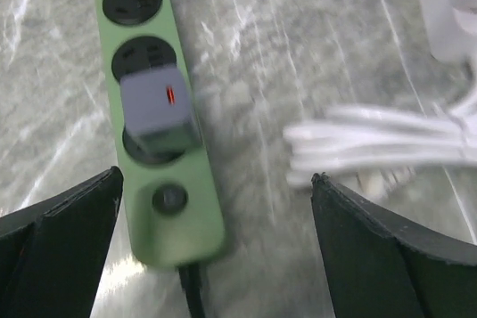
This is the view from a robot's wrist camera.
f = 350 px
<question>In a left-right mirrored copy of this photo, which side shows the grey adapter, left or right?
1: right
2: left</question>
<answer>1</answer>
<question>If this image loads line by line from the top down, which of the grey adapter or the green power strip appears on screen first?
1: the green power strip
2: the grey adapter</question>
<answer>2</answer>
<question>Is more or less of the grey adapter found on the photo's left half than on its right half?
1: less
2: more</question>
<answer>2</answer>
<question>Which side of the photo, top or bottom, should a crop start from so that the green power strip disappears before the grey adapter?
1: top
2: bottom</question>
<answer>2</answer>
